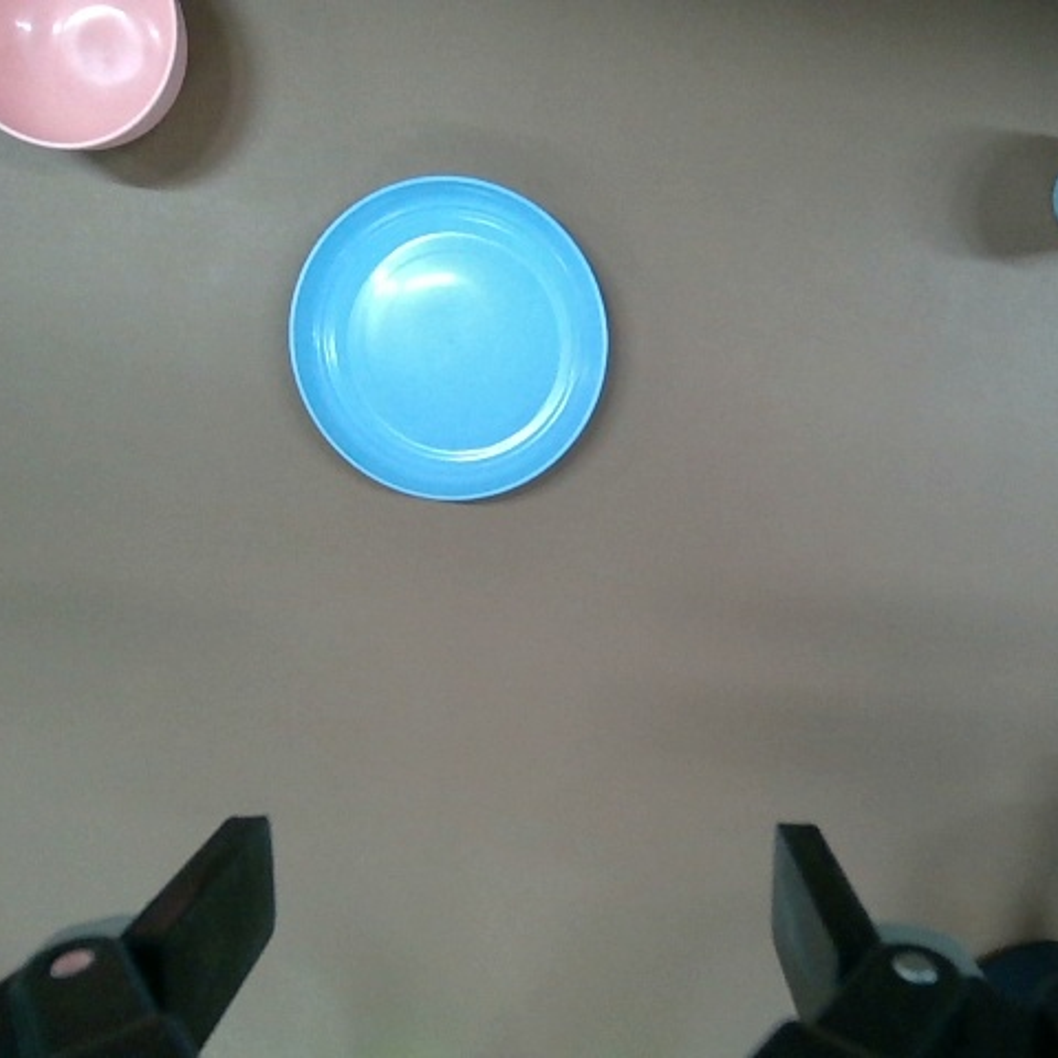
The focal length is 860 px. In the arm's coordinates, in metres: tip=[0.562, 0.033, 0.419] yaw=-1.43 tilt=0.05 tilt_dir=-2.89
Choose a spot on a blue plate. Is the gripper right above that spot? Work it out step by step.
Blue plate: at (446, 331)
Spot straight below the gripper: (562, 520)
Offset right in the image ~ -0.073 m
Offset up in the image ~ 0.126 m
Image right, in the arm's axes = (cos(yaw), sin(yaw)) = (cos(-1.43), sin(-1.43)) = (0.140, -0.990)
Image up, in the arm's axes = (-sin(yaw), cos(yaw)) = (0.990, 0.140)
Move = offset right * image right + offset up * image up = -0.073 * (0.140, -0.990) + 0.126 * (0.990, 0.140) = (0.115, 0.090) m
New position = tip + move = (0.562, 0.033) + (0.115, 0.090) = (0.677, 0.123) m
Distance to move = sqrt(0.115**2 + 0.090**2) = 0.146 m
Lined up (within 0.02 m)? 0.146 >= 0.02, so no
